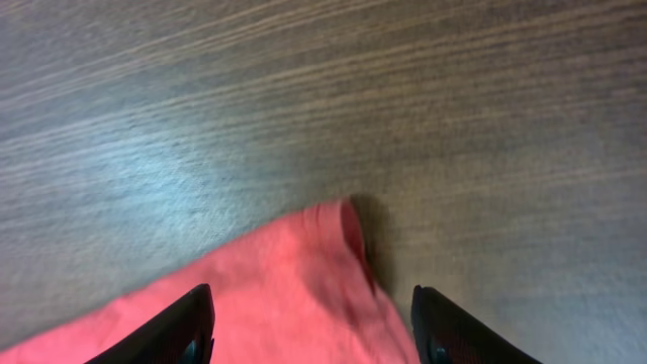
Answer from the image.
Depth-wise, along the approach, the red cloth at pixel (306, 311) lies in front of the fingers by 2 cm.
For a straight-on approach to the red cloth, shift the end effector 1 cm left and 3 cm down.
